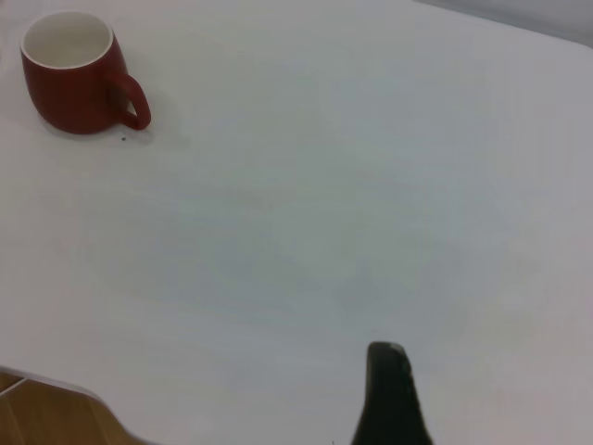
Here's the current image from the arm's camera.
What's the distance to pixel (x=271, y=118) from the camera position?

About 0.602 meters from the camera.

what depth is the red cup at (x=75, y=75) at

Estimated at 0.502 meters.

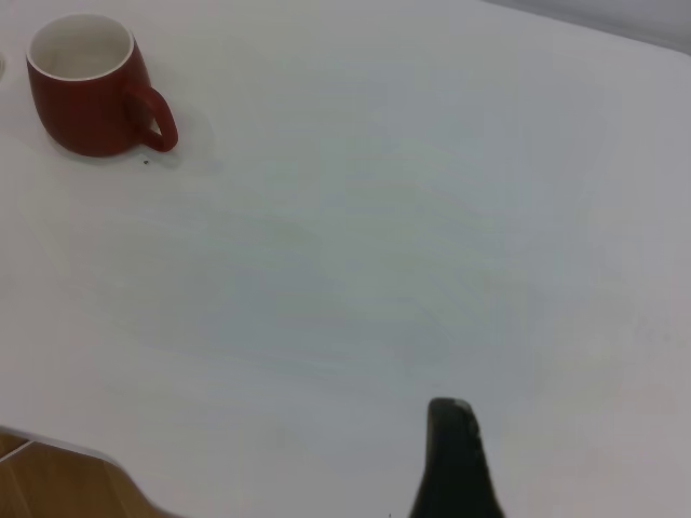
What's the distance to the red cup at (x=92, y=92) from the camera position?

About 0.505 meters from the camera.

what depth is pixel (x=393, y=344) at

Estimated at 0.504 meters.

